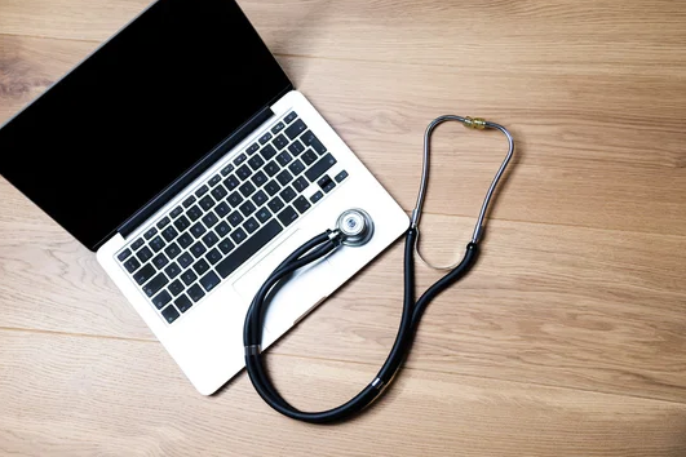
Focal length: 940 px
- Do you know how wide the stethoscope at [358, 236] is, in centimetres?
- Somewhere near 16.1 centimetres.
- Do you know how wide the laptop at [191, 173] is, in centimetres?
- Somewhere near 30.6 centimetres.
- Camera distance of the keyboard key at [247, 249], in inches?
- I'd estimate 44.7 inches.
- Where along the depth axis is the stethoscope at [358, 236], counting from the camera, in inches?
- Its depth is about 44.2 inches.
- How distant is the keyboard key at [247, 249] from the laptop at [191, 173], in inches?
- Approximately 4.6 inches.
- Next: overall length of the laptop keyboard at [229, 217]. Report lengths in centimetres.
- Around 27.9 centimetres long.
